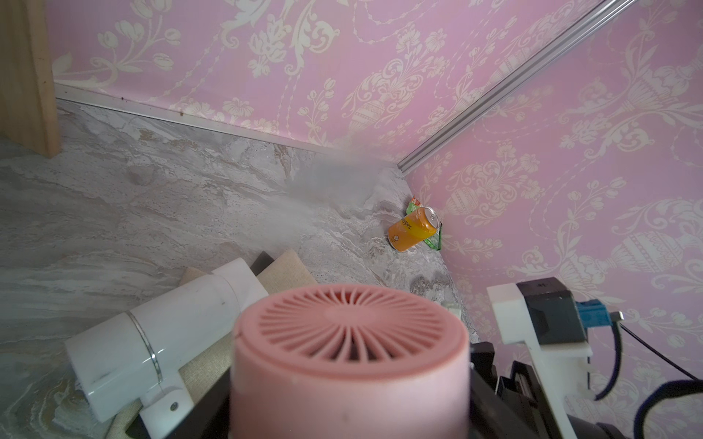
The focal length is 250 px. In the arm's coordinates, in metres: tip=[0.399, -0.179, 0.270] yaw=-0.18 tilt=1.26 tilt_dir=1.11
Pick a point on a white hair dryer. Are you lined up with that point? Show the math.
White hair dryer: pixel (128, 355)
Where the gripper would land, going straight down: (348, 355)
Gap right in the image: about -0.062 m
Gap up in the image: about 0.020 m
Image right, in the arm's axes = (cos(yaw), sin(yaw)) = (cos(-0.18), sin(-0.18)) = (0.984, -0.179)
Image up, in the arm's axes = (-sin(yaw), cos(yaw)) = (0.179, 0.984)
Move = gap right * image right + gap up * image up = -0.062 * (0.984, -0.179) + 0.020 * (0.179, 0.984) = (-0.057, 0.031) m
Goal = tip + move = (0.399, -0.179) + (-0.057, 0.031) = (0.342, -0.148) m
Distance to move = sqrt((-0.057)^2 + 0.031^2) = 0.065 m
Lined up (within 0.02 m)? 0.065 >= 0.02, so no
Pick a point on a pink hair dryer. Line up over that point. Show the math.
Pink hair dryer: pixel (345, 342)
Where the gripper would land, going straight down: (348, 355)
Gap right in the image: about -0.022 m
Gap up in the image: about -0.004 m
Image right, in the arm's axes = (cos(yaw), sin(yaw)) = (cos(-0.18), sin(-0.18)) = (0.984, -0.179)
Image up, in the arm's axes = (-sin(yaw), cos(yaw)) = (0.179, 0.984)
Move = gap right * image right + gap up * image up = -0.022 * (0.984, -0.179) + (-0.004) * (0.179, 0.984) = (-0.022, 0.000) m
Goal = tip + move = (0.399, -0.179) + (-0.022, 0.000) = (0.377, -0.179) m
Distance to move = sqrt((-0.022)^2 + 0.000^2) = 0.022 m
Lined up before the move (within 0.02 m)? 0.022 >= 0.02, so no
